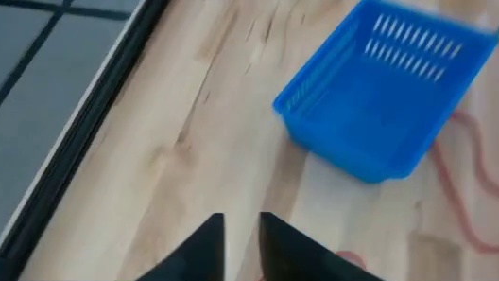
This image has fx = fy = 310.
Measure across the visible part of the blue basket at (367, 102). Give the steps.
Real span ≈ 11.5 cm
Opposite edges: (326, 41), (445, 120)
Span in the image = √((445 - 326)² + (120 - 41)²) = 143 px
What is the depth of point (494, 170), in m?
0.255
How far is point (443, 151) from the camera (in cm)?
26.9
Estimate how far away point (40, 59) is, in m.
1.696
